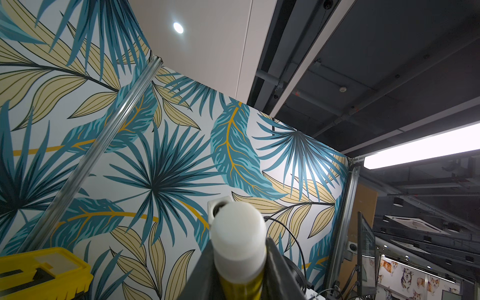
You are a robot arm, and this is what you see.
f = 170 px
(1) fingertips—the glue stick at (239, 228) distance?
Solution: Distance is 3.8 cm.
